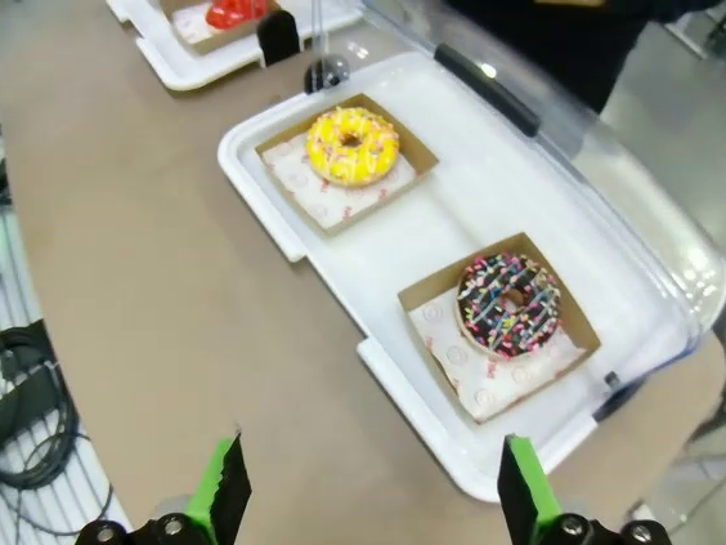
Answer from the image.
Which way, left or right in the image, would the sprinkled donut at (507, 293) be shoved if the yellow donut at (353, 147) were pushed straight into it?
Right.
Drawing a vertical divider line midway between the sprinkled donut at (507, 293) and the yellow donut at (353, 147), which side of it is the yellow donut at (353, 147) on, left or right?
Left.
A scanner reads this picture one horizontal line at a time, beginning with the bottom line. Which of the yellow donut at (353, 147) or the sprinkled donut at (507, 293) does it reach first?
The sprinkled donut.
